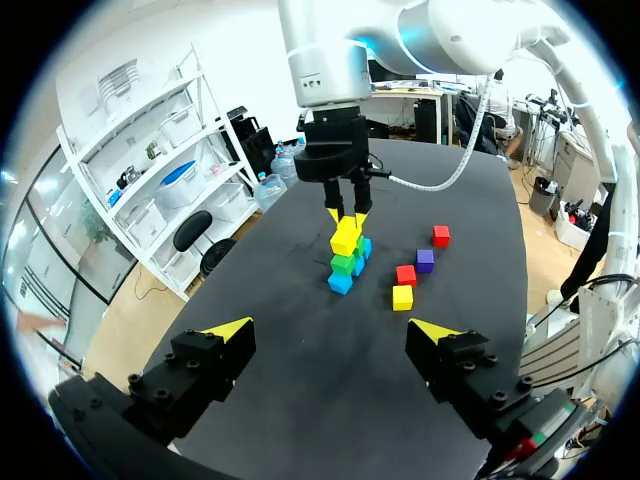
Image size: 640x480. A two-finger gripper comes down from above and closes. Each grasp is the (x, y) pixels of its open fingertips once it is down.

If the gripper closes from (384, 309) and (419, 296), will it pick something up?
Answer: Yes

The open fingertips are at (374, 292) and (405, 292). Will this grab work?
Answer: No

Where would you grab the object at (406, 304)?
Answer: [[386, 301], [417, 299]]

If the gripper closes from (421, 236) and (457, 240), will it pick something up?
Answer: Yes

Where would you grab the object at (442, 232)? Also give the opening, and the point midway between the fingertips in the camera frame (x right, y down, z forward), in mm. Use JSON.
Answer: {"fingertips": [[427, 239], [451, 240]], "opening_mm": 52, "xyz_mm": [222, -10, 382]}

